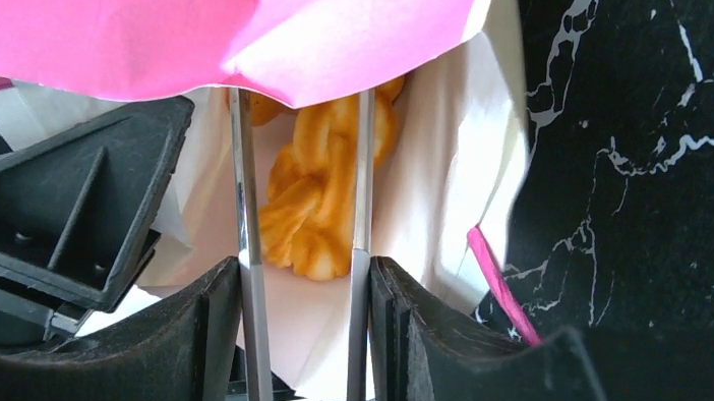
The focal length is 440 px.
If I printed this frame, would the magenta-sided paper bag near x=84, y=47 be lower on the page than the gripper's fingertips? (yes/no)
No
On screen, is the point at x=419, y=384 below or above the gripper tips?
Below
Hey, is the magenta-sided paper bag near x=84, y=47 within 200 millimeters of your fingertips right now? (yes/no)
Yes
